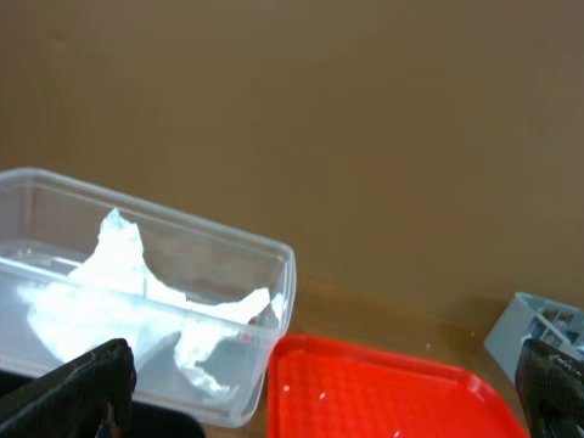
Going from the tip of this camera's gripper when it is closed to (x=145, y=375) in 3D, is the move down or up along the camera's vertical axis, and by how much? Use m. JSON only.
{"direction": "down", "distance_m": 0.102}

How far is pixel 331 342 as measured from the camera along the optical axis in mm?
476

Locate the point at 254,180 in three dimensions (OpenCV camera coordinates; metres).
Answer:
(-0.055, -0.058, 0.610)

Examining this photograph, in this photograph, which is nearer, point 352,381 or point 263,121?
point 352,381

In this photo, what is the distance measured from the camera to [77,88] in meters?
0.578

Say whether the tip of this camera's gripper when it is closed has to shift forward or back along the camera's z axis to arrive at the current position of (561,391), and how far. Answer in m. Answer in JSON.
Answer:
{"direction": "back", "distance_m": 0.022}

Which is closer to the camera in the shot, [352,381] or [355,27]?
[352,381]

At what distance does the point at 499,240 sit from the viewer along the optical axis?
624mm

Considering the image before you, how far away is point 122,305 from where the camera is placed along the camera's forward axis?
0.306m

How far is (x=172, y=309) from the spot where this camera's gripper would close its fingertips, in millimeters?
233

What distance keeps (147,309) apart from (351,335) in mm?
312

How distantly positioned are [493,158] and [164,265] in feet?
1.618

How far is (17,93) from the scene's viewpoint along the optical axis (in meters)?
0.584

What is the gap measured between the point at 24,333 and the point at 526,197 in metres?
0.662

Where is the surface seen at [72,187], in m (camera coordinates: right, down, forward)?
(-0.245, -0.035, 0.465)

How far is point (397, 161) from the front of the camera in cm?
59.0

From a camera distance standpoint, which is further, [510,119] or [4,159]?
[4,159]

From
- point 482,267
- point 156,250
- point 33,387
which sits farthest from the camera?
point 482,267

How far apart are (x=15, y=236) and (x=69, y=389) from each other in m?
0.469

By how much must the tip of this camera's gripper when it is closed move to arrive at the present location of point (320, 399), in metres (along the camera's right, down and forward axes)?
(0.022, 0.151, 0.306)

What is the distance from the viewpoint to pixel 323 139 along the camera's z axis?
584 mm

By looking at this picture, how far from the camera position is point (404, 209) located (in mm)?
614

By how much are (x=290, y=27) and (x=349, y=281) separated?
0.397 m

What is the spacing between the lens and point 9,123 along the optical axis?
59.8cm

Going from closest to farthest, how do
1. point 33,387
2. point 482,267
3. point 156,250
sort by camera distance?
point 33,387, point 156,250, point 482,267

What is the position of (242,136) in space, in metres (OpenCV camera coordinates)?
(-0.071, -0.120, 0.589)

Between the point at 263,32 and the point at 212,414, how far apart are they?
0.465 metres
